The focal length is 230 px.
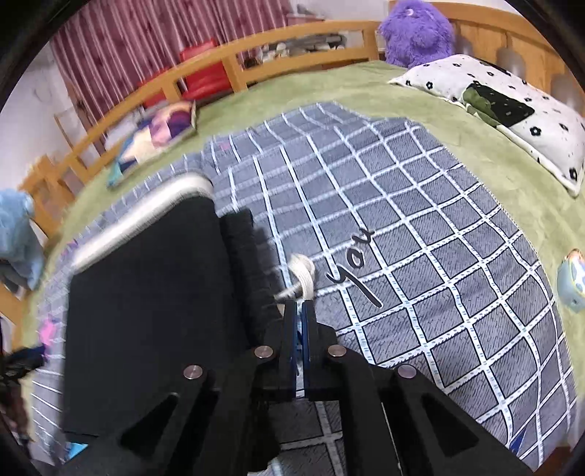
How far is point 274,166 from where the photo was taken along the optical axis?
306 mm

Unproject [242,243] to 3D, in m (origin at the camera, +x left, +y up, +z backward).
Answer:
(0.046, 0.005, -0.187)

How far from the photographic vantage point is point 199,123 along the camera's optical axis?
0.65 metres

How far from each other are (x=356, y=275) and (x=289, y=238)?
0.08 meters

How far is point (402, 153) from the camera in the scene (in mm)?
246

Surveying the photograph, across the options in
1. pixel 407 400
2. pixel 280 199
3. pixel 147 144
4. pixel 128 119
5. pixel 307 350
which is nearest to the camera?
pixel 407 400

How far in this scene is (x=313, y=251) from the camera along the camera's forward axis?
0.21 meters

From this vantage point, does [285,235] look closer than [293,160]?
Yes

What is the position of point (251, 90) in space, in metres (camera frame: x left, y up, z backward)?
(0.176, 0.619, -0.709)

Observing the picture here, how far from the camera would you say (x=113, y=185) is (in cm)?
54.5

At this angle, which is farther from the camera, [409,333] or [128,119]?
[128,119]

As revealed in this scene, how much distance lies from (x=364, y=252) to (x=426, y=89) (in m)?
0.62

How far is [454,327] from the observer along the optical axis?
13.5 cm

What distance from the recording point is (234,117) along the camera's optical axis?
0.57m

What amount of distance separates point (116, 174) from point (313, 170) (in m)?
0.68

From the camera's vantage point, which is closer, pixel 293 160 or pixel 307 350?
pixel 307 350

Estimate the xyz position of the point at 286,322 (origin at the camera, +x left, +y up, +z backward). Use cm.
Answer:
(0.4, -3.3, -9.8)

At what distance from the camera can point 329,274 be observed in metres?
0.20

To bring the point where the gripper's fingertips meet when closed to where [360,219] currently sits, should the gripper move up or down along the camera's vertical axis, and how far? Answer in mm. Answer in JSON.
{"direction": "up", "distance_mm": 66}

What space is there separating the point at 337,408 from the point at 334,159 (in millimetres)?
273

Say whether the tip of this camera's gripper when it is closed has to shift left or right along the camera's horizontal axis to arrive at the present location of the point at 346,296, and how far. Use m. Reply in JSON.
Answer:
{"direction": "right", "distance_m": 0.039}

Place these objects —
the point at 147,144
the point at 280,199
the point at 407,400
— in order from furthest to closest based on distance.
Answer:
the point at 147,144 > the point at 280,199 > the point at 407,400

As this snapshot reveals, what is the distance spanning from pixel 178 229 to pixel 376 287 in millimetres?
179

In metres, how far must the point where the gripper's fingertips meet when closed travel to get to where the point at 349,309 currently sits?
0.06

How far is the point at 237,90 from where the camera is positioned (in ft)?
2.50

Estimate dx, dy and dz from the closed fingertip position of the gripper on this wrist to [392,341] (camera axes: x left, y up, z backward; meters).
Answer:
(-0.070, -0.032, -0.017)

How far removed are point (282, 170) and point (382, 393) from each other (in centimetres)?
28.9
